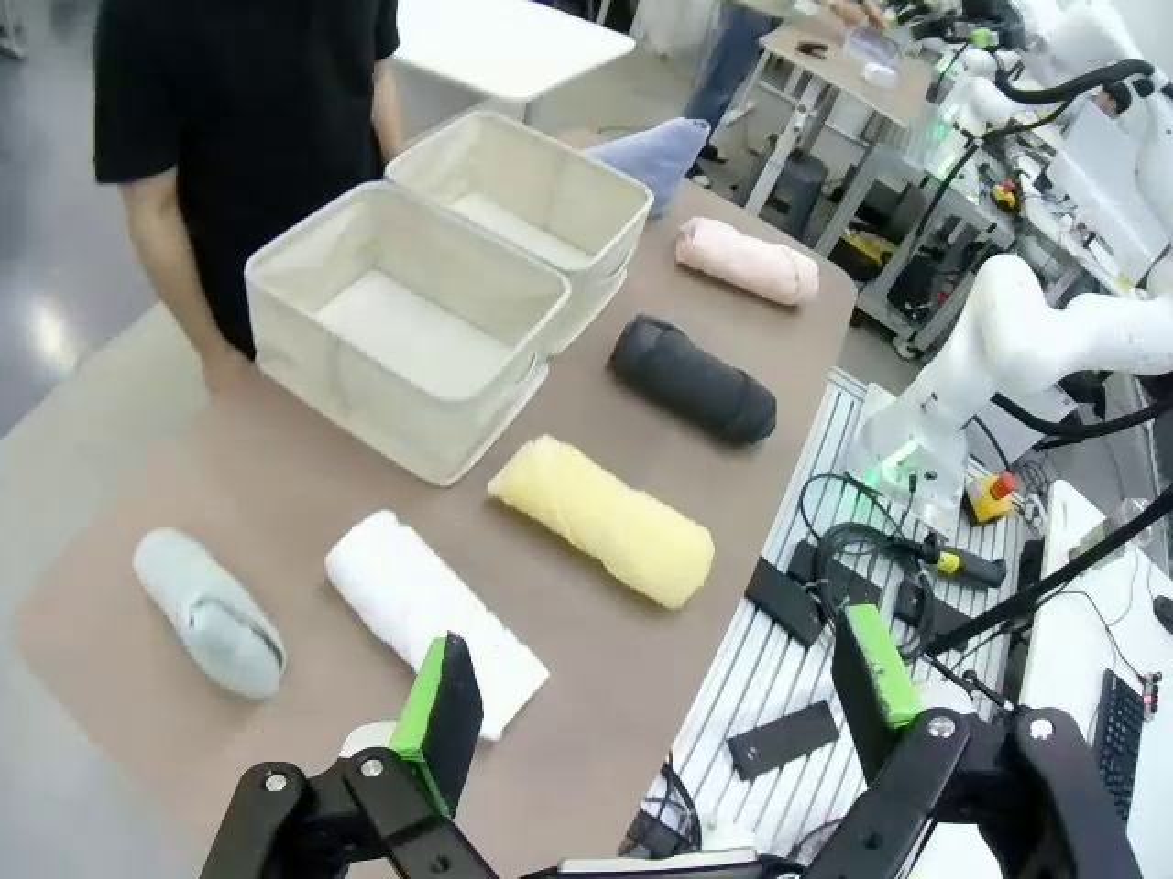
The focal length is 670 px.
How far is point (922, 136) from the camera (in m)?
2.005
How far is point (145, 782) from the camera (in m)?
0.429
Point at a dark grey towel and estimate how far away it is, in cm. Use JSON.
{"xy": [657, 361], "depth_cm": 75.6}
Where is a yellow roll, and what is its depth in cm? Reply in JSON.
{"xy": [653, 548], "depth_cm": 61.5}
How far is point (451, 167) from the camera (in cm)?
84.8
